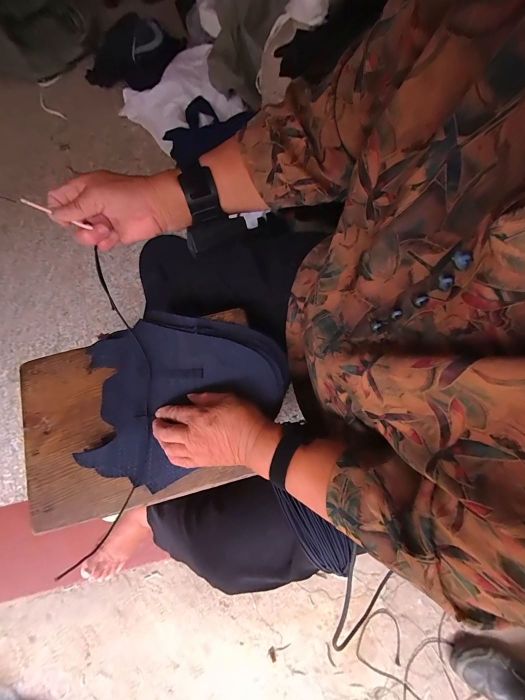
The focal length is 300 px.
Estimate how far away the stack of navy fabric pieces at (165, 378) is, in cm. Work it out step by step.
Edges: (90, 364), (288, 364)
Physical size ≈ 26.9 cm
Apparent size = 288 − 90 = 198 px
Depth = focal length × physical size / apparent size = 300 × 26.9 / 198 = 40.8 cm
